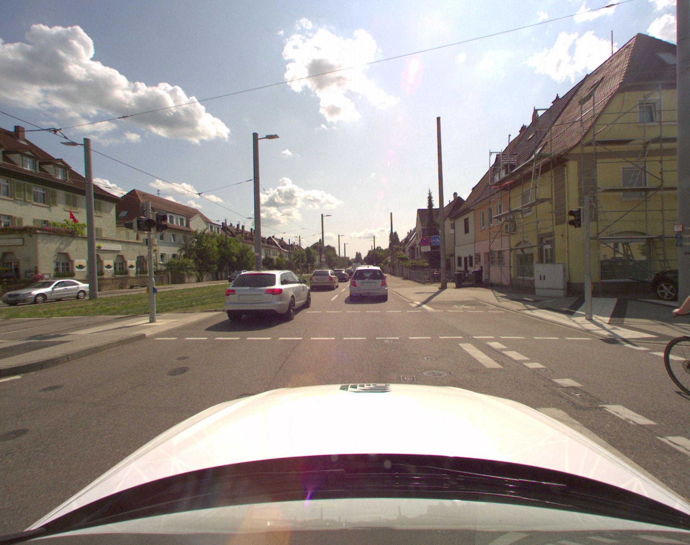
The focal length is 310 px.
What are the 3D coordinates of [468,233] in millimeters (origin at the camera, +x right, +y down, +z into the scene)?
(11101, -3489, 26883)

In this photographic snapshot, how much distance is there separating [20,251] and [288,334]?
29.5m

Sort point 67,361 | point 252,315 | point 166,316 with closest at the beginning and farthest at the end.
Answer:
point 67,361
point 252,315
point 166,316

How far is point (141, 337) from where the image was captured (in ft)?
23.3

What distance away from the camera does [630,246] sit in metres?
14.9

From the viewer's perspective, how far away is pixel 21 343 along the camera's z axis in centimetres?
653

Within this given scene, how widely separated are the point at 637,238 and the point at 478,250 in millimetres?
11806

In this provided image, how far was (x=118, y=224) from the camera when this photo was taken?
43.9m

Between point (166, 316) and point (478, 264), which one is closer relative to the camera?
point (166, 316)

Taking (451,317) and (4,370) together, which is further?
(451,317)

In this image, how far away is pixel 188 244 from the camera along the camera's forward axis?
4882cm

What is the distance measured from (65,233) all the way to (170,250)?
70.0 ft

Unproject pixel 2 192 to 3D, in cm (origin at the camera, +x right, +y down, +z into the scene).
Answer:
(-2823, -655, 2696)

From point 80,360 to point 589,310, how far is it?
11741mm

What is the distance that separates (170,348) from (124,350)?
83 cm

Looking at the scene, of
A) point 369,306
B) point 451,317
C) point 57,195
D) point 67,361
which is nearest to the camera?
point 67,361

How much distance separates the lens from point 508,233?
19.2 metres

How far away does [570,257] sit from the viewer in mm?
13227

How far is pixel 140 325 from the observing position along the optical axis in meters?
8.89

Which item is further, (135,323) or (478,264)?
(478,264)

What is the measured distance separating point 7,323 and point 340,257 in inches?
2283

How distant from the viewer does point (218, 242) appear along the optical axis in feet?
189

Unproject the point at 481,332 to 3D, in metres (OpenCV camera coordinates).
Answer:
(3.21, 1.38, 7.03)
